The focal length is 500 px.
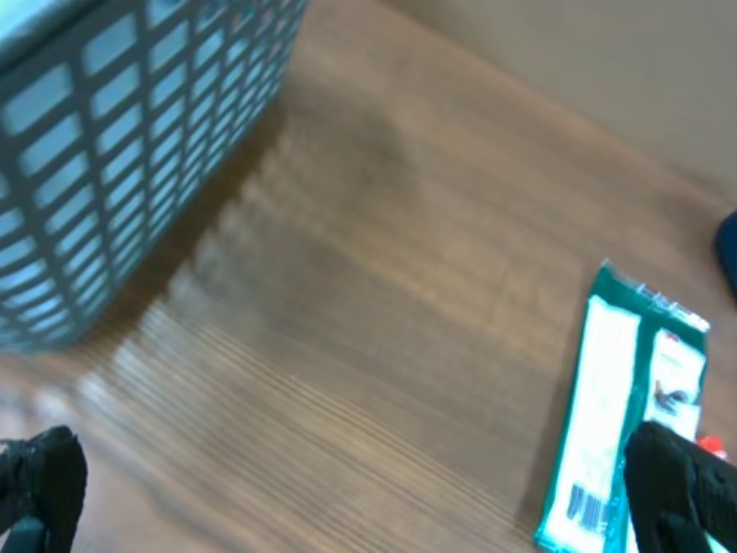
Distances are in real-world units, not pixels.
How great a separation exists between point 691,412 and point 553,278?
175 mm

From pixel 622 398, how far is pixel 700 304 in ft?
0.65

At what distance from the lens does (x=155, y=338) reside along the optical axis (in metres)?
0.37

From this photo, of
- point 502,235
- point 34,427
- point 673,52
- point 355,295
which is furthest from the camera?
point 673,52

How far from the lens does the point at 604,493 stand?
1.307ft

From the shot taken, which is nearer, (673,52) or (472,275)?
(472,275)

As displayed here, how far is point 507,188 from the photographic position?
553mm

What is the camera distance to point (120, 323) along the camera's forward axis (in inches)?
14.46

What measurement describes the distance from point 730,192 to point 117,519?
774 millimetres

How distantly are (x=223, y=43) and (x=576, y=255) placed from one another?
0.41 m

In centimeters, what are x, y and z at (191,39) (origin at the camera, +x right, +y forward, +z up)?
(-8.5, 23.7, 11.4)

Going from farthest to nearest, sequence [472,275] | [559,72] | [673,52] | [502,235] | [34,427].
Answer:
1. [559,72]
2. [673,52]
3. [502,235]
4. [472,275]
5. [34,427]

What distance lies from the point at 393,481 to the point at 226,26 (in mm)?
321

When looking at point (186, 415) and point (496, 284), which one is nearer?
point (186, 415)

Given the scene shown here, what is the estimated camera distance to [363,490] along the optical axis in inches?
14.26

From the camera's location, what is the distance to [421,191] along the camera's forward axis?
51.4cm

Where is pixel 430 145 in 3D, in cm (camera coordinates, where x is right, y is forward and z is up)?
(6.9, 55.1, 14.5)

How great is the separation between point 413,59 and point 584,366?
1.347ft

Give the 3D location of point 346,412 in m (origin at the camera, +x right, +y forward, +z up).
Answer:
(-0.017, 0.385, -0.105)

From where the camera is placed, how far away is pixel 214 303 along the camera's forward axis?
395 millimetres

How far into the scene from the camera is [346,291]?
0.43m

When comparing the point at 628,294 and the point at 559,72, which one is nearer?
the point at 628,294

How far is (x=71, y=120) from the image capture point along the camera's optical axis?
185 millimetres
